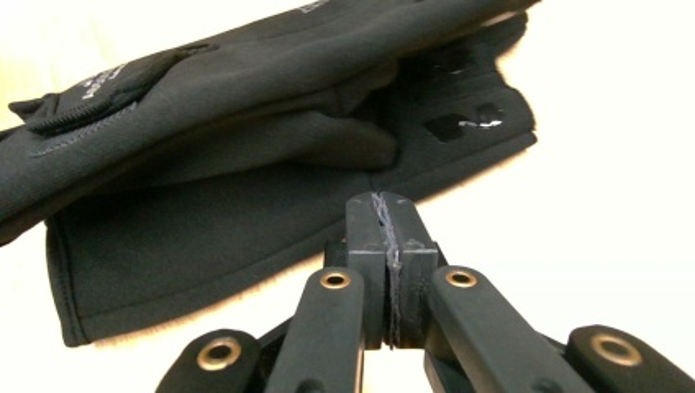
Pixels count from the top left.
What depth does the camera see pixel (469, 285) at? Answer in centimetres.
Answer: 6.4 cm.
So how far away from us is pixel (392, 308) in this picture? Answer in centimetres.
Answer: Approximately 7.4 cm.
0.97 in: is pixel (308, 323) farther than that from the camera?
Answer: Yes.
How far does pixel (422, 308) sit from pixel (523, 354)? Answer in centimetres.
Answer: My estimate is 2.5 cm.
